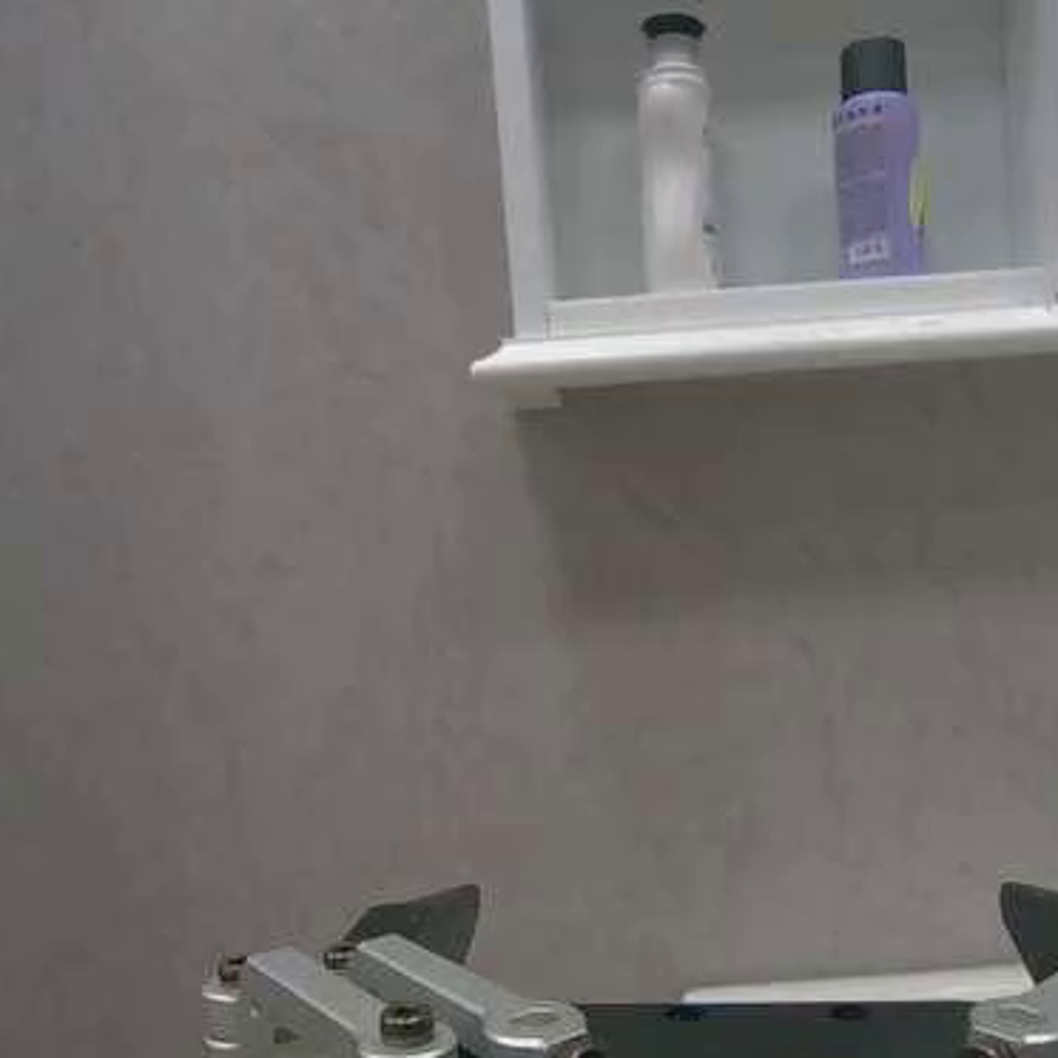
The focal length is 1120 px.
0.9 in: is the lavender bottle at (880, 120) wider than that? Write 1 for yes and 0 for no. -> 1
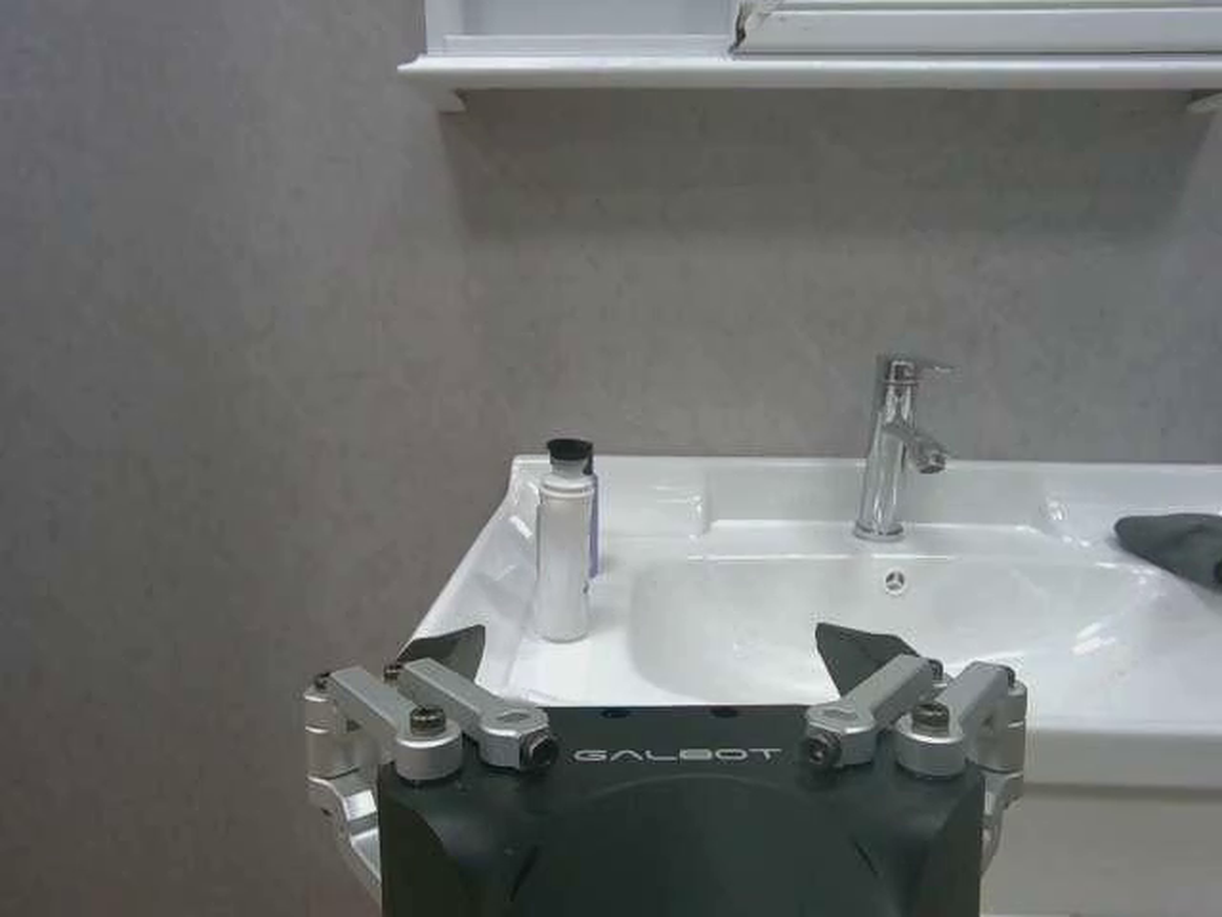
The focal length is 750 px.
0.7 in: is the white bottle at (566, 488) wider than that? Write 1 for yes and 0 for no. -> 1
